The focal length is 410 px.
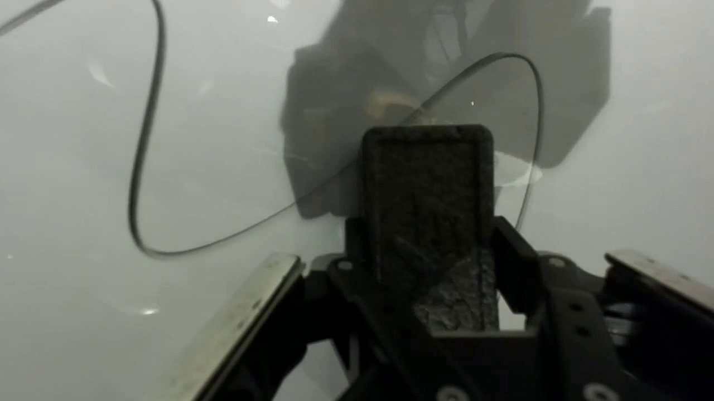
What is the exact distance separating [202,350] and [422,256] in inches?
3.30

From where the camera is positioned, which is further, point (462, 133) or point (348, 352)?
point (462, 133)

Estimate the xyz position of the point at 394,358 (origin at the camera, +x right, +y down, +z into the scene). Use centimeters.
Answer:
(0.7, 3.0, 7.9)

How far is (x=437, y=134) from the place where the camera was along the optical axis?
0.154 m

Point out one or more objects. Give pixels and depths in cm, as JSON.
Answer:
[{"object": "black oblong eraser", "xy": [427, 177], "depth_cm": 15.2}]

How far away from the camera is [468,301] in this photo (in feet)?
0.482

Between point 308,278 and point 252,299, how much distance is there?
23 millimetres

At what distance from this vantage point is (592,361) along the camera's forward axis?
78 mm

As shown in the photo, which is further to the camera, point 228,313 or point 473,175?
point 473,175

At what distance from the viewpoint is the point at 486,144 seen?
15.2 centimetres

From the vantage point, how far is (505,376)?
8.4 centimetres

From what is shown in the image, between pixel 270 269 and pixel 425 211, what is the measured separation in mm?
62

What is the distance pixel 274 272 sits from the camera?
115 millimetres

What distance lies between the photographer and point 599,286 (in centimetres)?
12.1

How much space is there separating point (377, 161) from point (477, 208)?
4.1 centimetres

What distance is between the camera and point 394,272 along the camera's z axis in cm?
14.8

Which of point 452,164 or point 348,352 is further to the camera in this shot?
point 452,164

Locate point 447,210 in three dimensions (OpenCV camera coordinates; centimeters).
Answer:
(3.3, 0.4, 15.1)
